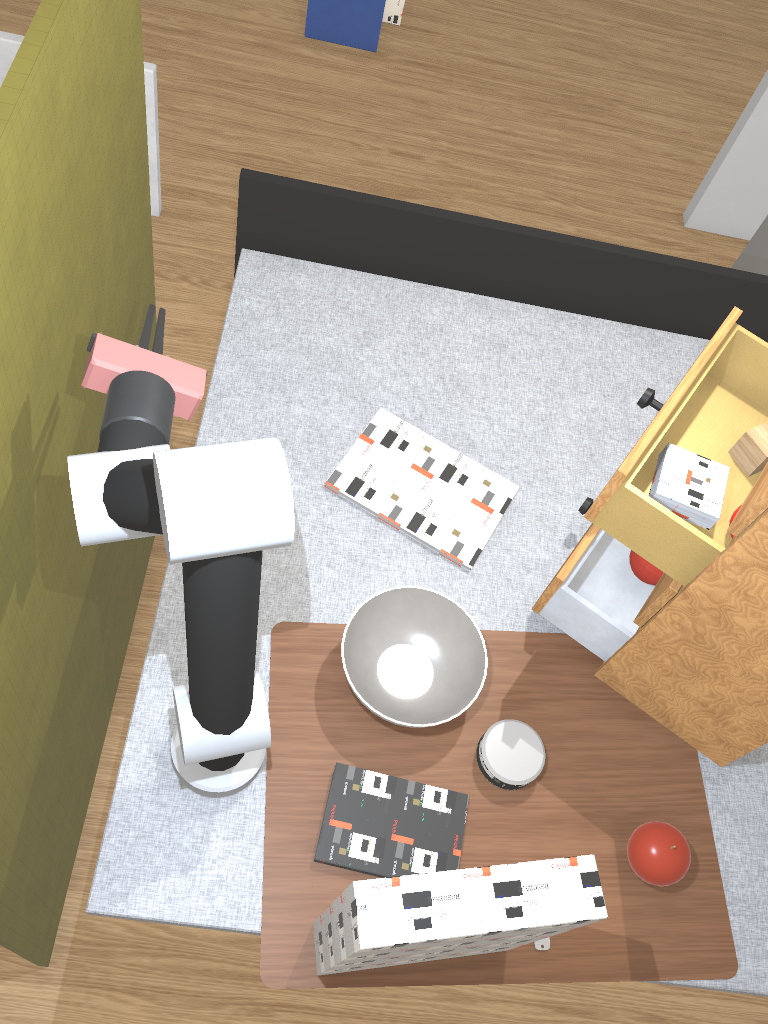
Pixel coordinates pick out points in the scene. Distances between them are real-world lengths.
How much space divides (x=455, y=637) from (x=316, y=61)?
8.918 feet

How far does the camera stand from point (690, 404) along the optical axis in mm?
1247

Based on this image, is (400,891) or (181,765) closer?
(400,891)

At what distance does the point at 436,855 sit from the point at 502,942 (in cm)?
19.2

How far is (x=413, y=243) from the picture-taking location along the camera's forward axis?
1.558 m

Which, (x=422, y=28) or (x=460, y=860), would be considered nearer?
(x=460, y=860)

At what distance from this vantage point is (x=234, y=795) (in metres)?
1.160

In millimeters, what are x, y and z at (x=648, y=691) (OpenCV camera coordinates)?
(355, 241, 1268)

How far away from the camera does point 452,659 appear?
1.280 m

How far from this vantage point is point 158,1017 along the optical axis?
182.6cm

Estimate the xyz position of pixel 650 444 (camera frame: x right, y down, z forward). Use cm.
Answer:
(30.7, -7.8, 109.0)

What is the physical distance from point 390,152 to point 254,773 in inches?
99.64

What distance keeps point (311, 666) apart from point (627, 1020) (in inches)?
49.82

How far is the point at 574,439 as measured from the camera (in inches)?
60.05

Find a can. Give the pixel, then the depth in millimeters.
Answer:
(510,754), 1209 millimeters

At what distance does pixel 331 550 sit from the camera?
135.0 cm

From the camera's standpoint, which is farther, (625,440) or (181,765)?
(625,440)

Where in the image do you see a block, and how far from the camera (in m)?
[752, 450], 1.180 m

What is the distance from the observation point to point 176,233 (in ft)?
9.252
